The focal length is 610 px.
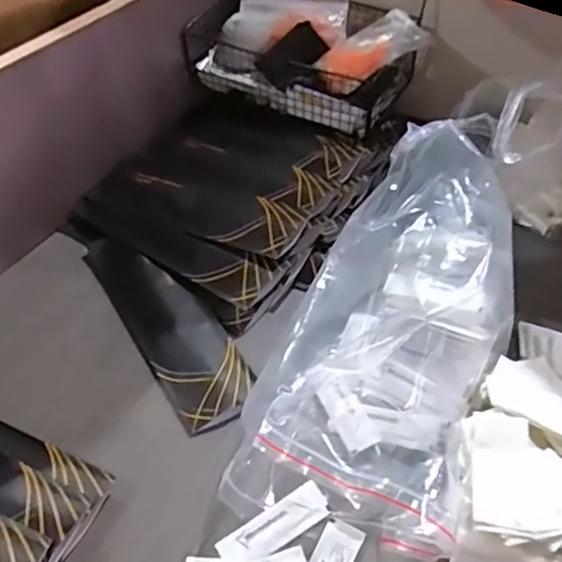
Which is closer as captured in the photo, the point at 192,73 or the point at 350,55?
the point at 350,55

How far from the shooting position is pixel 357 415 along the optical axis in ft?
1.75

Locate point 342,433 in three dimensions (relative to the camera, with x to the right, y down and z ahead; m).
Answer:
(0.054, 0.134, 0.527)

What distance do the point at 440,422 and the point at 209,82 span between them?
1.807 ft

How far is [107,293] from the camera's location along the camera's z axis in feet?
2.13

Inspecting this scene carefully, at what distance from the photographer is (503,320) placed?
553mm

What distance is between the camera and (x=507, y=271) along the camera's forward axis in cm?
54.6

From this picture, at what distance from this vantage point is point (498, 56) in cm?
76.2

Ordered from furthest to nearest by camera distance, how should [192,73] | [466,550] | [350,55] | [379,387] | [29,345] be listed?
[192,73], [350,55], [29,345], [379,387], [466,550]

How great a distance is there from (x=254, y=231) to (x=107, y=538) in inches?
13.32

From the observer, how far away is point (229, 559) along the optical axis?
45.4 cm

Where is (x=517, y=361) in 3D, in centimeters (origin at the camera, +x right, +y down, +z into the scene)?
(22.7, 7.7, 57.6)

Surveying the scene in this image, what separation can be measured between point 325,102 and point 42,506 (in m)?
0.55

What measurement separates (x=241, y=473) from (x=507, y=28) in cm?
61.2

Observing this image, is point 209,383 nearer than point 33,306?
Yes

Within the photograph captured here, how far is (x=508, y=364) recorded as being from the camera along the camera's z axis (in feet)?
1.87

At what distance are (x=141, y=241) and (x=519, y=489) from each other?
46.2 centimetres

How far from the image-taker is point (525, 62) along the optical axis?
2.468 feet

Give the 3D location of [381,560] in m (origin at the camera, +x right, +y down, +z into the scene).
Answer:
(0.078, 0.217, 0.460)

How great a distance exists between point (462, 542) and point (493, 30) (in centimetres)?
60.3

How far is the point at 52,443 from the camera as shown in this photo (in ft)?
1.72

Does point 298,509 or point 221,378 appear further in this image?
point 221,378

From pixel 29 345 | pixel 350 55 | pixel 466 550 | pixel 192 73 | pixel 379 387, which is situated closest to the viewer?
pixel 466 550
